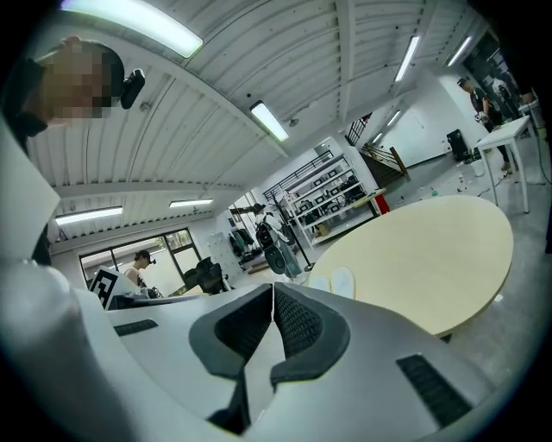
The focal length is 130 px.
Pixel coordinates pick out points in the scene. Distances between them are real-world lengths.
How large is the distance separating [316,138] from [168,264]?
19.591 feet

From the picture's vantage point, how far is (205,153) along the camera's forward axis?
2200 millimetres

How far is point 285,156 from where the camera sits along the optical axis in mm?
3680

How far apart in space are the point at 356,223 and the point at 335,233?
595 mm

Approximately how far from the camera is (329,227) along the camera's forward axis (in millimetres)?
3603

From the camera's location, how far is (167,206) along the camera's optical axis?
3.06m

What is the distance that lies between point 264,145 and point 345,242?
9.631 feet

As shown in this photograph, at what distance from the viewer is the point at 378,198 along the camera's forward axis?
2610mm

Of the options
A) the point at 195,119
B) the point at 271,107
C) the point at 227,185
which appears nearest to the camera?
the point at 195,119

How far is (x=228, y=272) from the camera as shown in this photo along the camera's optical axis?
4.41 meters

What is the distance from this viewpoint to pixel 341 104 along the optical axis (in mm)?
2355

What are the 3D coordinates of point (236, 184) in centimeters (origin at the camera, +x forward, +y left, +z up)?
(427.9, 121.8, 117.6)

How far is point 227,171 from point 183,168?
1.19m

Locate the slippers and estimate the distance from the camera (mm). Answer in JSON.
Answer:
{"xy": [335, 282], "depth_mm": 518}

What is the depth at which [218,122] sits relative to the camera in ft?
5.57

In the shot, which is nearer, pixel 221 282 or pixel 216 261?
pixel 221 282

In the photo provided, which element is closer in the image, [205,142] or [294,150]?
[205,142]

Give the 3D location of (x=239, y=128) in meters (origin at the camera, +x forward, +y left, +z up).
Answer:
(2.047, 0.599, 1.636)
